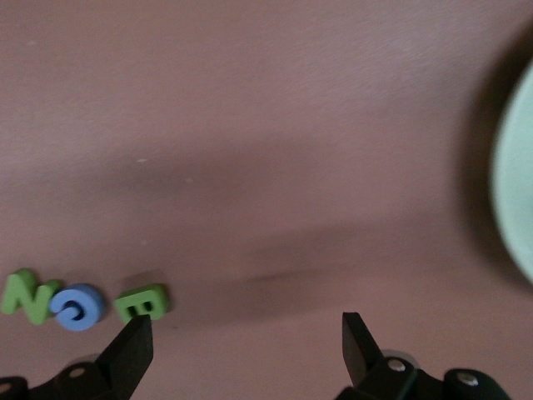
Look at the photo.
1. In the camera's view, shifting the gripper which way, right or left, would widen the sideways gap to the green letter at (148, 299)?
right
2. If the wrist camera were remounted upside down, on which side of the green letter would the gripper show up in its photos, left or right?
left
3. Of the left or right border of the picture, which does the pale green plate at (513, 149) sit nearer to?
right
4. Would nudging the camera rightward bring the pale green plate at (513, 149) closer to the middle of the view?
yes
